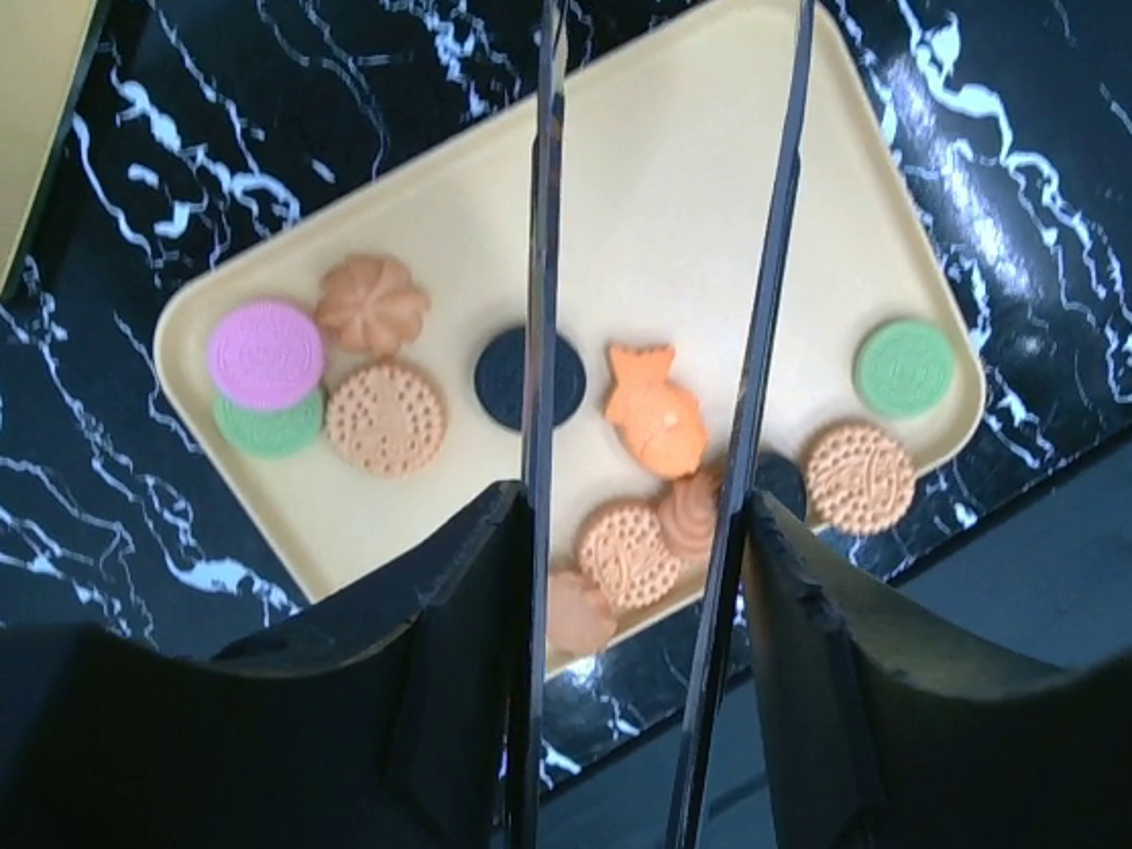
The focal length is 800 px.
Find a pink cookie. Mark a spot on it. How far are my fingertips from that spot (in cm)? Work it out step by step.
Where the fingertips would meet: pixel (636, 503), depth ≈ 14.9 cm
Pink cookie: pixel (265, 351), depth ≈ 31.4 cm
Forward = object depth - fingertip depth = 31.4 - 14.9 = 16.5 cm
Right of the fingertips ≈ -14.9 cm
Down from the fingertips ≈ -3.9 cm
Straight-line distance = √(forward² + right² + down²) = √(16.5² + (-14.9)² + (-3.9)²) = 22.6 cm
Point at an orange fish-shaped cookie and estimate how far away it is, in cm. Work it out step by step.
Position in the image: (654, 414)
Opposite edges: (623, 346), (681, 476)
Size in pixels = √((681 - 623)² + (476 - 346)²) = 142 px
Physical size ≈ 6.1 cm
Depth = focal length × physical size / size in pixels = 800 × 6.1 / 142 = 34.4 cm
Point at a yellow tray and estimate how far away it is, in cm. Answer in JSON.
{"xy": [676, 117], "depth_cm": 32.8}
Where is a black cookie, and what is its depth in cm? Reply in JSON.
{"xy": [501, 367], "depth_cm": 32.8}
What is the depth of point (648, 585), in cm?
35.5
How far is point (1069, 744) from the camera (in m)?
0.042
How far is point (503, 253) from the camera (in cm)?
33.1
